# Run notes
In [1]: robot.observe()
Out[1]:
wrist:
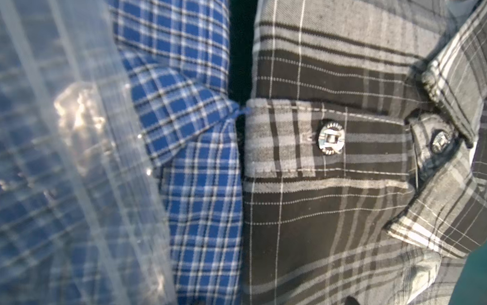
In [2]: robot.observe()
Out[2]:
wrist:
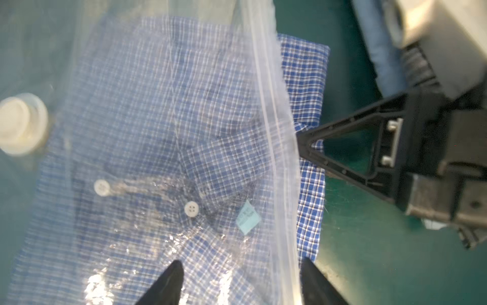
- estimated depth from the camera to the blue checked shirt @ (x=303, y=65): 170 millimeters.
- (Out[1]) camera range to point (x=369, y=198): 110 millimeters.
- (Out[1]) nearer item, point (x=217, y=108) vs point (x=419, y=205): Point (x=217, y=108).
